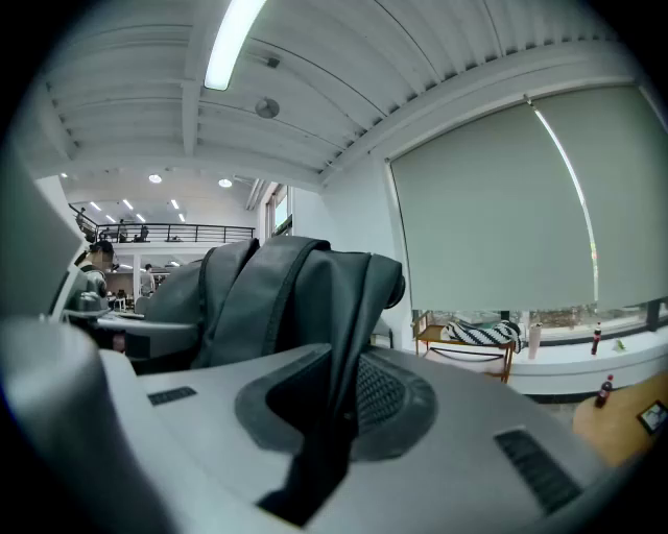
Find the depth of the spot at <354, 142>.
Answer:
about 1.73 metres
Depth of the spot at <239, 150> from the viewer?
Answer:
about 1.56 metres
What's the range from the camera to the spot at <229, 216>?
Answer:
about 5.70 metres
Kindly provide the distance between the spot at <354, 142> and the spot at <305, 132>.
Answer:
about 0.63 metres
how far between the spot at <302, 194> and the spot at <372, 242>
Answer:
about 2.09 metres
Find the distance between the spot at <239, 150> and the spot at <310, 226>.
Answer:
about 1.65 metres
Is the spot at <302, 194> in front of the spot at <372, 242>, as seen from the camera? Answer yes or no.
Answer:
no
